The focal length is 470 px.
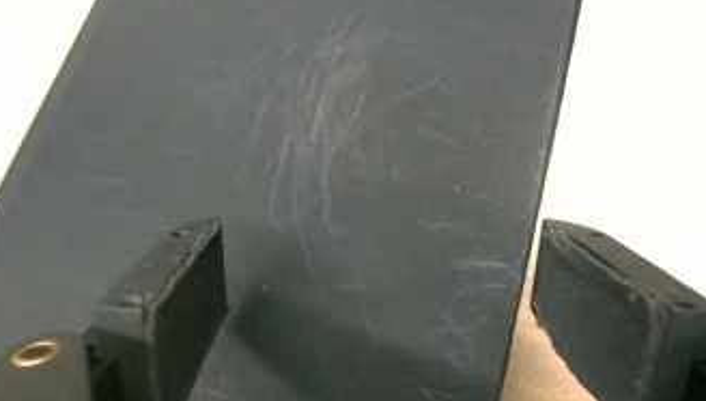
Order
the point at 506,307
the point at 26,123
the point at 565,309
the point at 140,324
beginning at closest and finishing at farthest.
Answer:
the point at 140,324
the point at 565,309
the point at 506,307
the point at 26,123

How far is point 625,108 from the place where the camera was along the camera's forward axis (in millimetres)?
145

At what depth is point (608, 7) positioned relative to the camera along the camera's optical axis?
15.8cm

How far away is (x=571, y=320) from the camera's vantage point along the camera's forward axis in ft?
0.278

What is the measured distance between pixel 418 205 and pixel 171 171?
8.6 centimetres

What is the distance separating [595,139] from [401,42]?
6.7cm

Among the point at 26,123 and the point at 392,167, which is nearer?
the point at 392,167

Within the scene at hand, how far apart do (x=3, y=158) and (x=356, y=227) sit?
0.154m

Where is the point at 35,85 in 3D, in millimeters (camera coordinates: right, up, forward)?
(-136, 49, 197)

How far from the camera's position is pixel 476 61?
14.4 cm

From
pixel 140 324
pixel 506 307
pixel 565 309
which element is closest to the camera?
pixel 140 324

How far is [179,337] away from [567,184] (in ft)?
0.380

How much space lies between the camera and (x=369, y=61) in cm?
15.4

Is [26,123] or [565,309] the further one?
[26,123]

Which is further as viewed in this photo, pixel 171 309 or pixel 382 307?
pixel 382 307

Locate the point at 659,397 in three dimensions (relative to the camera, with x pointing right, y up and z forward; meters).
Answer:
(0.044, -0.028, 0.067)

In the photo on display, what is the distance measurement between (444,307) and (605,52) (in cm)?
9.9

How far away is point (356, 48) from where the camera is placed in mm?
157

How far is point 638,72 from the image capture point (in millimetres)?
148

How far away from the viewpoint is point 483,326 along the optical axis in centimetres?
11.9

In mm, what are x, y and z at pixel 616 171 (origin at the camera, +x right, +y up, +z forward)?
(77, 8, 139)

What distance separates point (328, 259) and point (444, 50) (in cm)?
7.5

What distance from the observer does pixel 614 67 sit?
15.0cm
